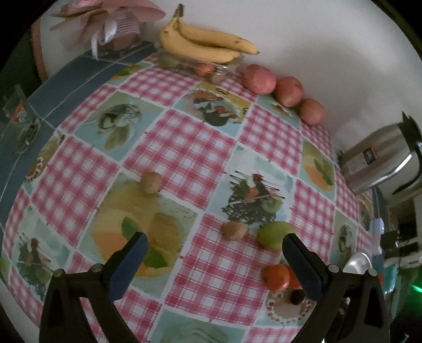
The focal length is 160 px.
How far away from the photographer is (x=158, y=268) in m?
0.15

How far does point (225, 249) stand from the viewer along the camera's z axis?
0.18 metres

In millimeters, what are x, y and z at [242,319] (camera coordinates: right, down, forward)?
(36, 168, 152)

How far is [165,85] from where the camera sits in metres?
0.25

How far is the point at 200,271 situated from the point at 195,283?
1.6 cm

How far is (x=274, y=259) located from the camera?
19.3 centimetres

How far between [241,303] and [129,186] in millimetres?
198

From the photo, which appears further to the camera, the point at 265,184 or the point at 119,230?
the point at 265,184

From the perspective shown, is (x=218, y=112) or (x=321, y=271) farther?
(x=218, y=112)

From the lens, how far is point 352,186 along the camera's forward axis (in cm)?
30.0

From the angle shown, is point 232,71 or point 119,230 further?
point 232,71

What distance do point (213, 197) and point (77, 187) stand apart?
18.0 cm

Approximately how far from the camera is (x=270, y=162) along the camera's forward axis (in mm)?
247

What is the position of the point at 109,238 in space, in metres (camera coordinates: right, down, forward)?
(-0.117, 0.059, 0.148)

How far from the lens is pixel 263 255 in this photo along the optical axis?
19.1 cm

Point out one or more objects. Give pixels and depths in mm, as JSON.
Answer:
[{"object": "kiwi", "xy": [234, 230], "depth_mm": 173}]

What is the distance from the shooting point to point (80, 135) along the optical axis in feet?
0.57

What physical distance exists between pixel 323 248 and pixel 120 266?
29.5cm
